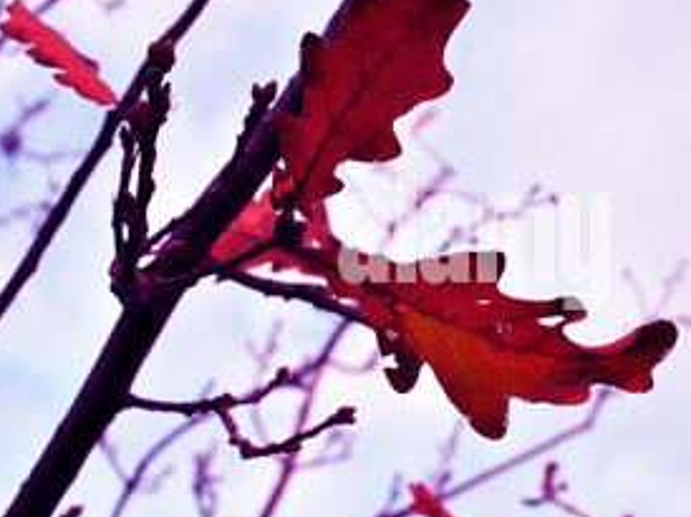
Operator: Need depth of the red oak leaf @ (x=485, y=334) from the camera.
Robot: 11.7 inches
Operator: What is the length of the red oak leaf @ (x=485, y=334) at its widest or tallest, whichever is longer?
Robot: 3.7 inches
